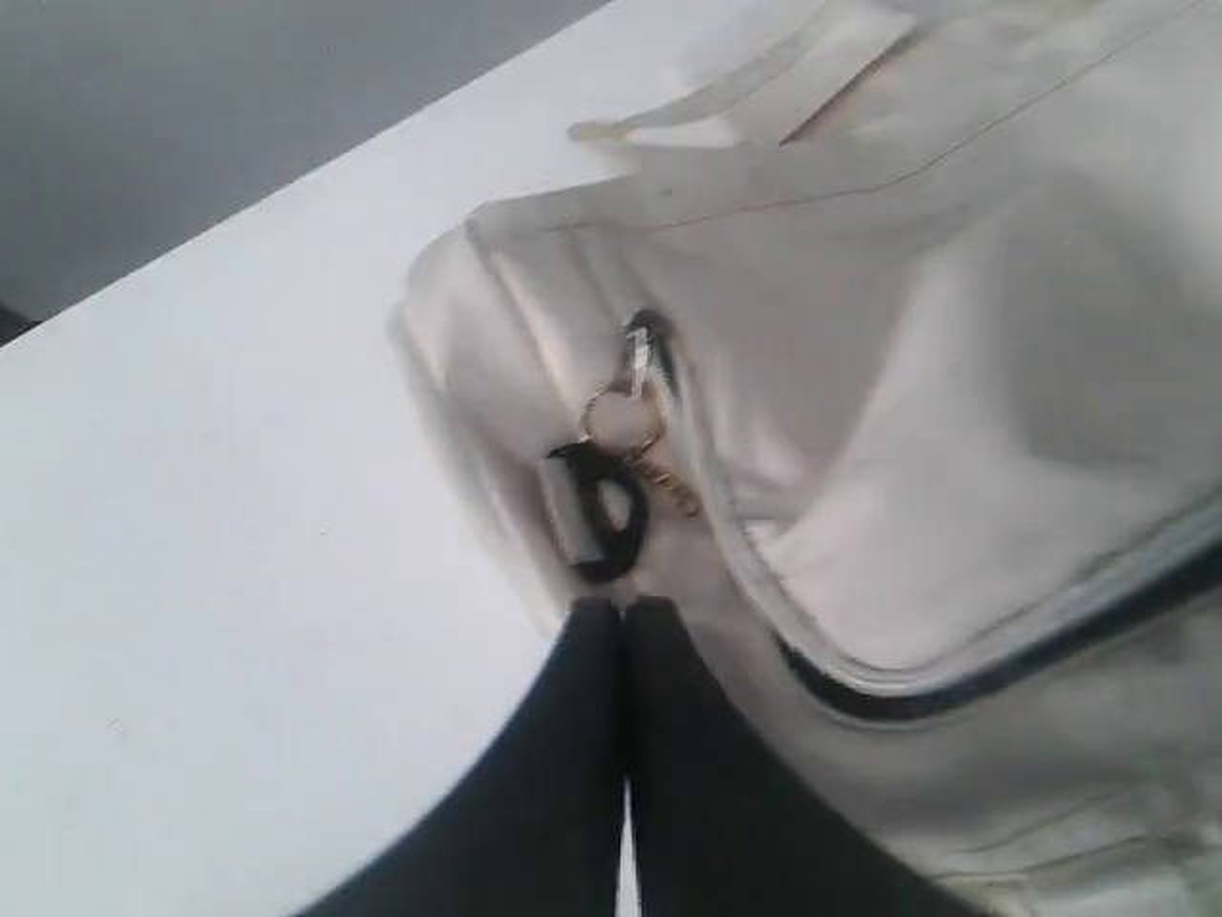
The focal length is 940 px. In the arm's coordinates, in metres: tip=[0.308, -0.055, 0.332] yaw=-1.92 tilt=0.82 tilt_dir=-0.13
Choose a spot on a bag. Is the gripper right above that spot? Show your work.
Bag: pixel (940, 554)
Where the gripper would land: (778, 802)
Gap right in the picture ≈ 0.062 m
Gap up in the picture ≈ 0.061 m
Picture right, in the arm's axes = (cos(yaw), sin(yaw)) = (cos(-1.92), sin(-1.92)) = (-0.342, -0.940)
Picture up, in the arm's axes = (-sin(yaw), cos(yaw)) = (0.940, -0.342)
Move = gap right · picture right + gap up · picture up = 0.062 · (-0.342, -0.940) + 0.061 · (0.940, -0.342) = (0.036, -0.079) m
New position = tip + move = (0.308, -0.055) + (0.036, -0.079) = (0.344, -0.134) m
Distance to move = √(0.036² + (-0.079)²) = 0.087 m
Lined up (within 0.02 m)? 0.087 ≥ 0.02, so no
